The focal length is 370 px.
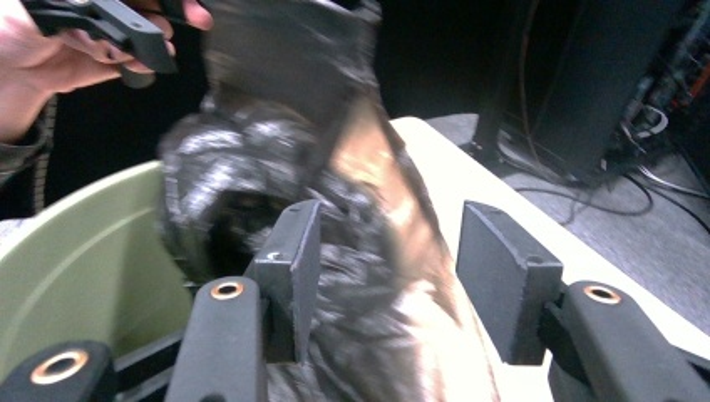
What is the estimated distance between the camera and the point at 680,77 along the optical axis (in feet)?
5.046

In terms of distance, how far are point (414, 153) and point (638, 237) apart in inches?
51.84

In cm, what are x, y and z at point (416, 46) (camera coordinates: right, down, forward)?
(24.5, -61.6, 144.6)

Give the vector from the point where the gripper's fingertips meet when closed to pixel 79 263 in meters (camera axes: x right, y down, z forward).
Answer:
(-0.184, 0.034, 0.118)

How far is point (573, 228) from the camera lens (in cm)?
146.6

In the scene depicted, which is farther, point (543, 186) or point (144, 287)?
point (543, 186)

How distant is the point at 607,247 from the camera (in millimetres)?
1385

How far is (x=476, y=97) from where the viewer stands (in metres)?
1.762

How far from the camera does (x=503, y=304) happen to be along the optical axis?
0.255 ft

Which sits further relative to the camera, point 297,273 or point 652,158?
point 652,158

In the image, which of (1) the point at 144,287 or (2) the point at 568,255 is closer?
(1) the point at 144,287

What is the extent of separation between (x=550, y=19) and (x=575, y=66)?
0.676 feet

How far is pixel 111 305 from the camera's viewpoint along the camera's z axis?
0.251 metres

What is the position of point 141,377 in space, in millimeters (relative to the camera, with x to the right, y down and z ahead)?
(-35, 29, 60)

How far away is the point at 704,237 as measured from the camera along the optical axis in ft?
4.670

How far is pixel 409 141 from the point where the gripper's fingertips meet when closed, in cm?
55.9

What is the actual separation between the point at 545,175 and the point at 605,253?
45.1 centimetres

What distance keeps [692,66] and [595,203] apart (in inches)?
27.54

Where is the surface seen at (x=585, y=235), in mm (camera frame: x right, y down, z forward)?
(914, 137, 1433)

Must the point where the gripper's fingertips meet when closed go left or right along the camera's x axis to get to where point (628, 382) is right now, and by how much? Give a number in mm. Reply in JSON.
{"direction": "right", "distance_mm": 27}

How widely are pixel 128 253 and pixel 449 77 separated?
1.592m

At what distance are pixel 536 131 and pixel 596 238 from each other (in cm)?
52.6

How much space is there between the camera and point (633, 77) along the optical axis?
1301 millimetres

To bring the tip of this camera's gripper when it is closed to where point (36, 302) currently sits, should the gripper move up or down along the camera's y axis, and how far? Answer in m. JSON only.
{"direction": "down", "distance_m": 0.051}

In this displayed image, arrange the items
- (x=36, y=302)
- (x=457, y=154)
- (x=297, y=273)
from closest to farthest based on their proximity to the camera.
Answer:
(x=297, y=273) < (x=36, y=302) < (x=457, y=154)

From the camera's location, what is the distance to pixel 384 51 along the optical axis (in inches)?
54.93

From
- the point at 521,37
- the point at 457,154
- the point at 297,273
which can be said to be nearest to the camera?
the point at 297,273
